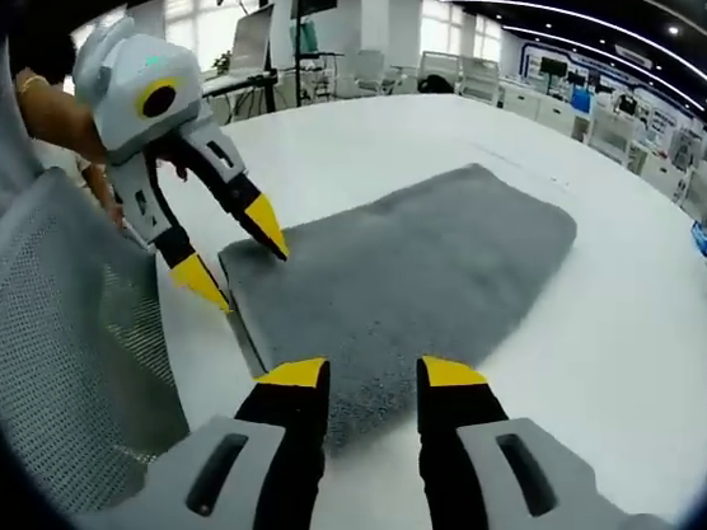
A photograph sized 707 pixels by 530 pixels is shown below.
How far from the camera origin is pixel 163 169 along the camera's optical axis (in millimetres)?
429

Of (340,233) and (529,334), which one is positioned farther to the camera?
(340,233)

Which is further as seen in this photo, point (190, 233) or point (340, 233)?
point (190, 233)

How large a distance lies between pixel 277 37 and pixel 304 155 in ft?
15.251

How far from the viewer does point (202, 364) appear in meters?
0.168

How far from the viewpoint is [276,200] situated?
12.54 inches

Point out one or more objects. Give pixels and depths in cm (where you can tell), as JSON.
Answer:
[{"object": "table", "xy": [605, 365]}, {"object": "towel", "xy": [415, 275], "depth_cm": 21.1}]

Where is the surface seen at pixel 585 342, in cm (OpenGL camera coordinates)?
(19.8, -7.4, -16.1)

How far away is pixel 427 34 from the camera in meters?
3.694

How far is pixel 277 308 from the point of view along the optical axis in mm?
186

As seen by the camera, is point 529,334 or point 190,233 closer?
point 529,334

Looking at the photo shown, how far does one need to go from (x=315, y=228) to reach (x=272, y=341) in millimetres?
125

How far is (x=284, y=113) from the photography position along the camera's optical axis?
2.158ft

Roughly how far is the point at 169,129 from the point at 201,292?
113 millimetres

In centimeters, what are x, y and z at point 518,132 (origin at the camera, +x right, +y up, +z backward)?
(46.9, 36.8, -59.4)

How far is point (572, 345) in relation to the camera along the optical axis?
16.3 centimetres

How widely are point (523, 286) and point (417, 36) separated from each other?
495.8 centimetres

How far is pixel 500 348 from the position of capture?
0.172 m
